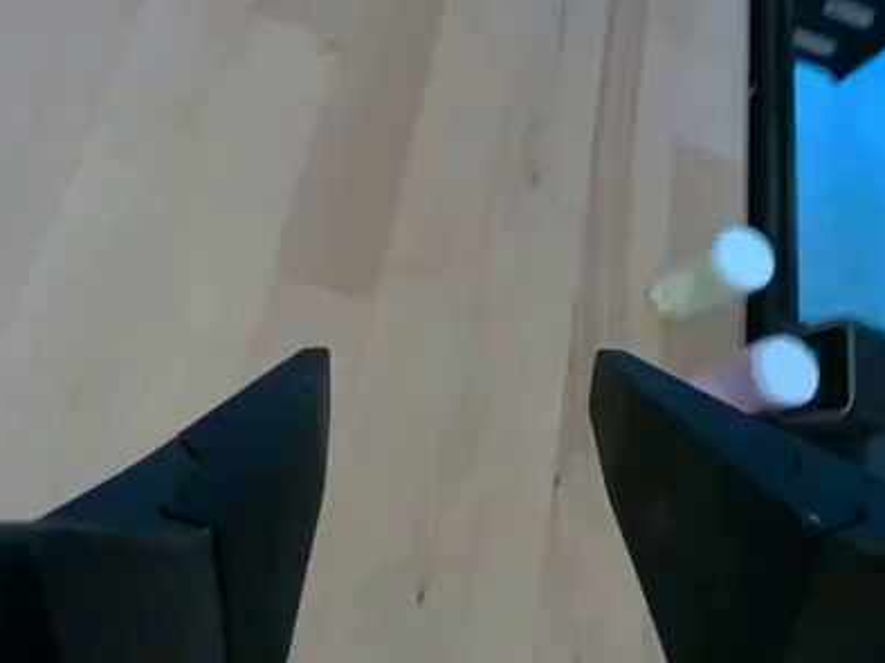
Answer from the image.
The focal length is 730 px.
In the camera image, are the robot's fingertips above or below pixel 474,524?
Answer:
Above.
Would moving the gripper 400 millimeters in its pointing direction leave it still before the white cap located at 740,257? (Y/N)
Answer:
N.
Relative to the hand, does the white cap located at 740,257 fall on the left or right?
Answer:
Right.
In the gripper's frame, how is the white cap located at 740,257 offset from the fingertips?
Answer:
135 millimeters to the right, 46 millimeters down and 192 millimeters forward.
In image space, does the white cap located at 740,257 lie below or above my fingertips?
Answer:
Above.
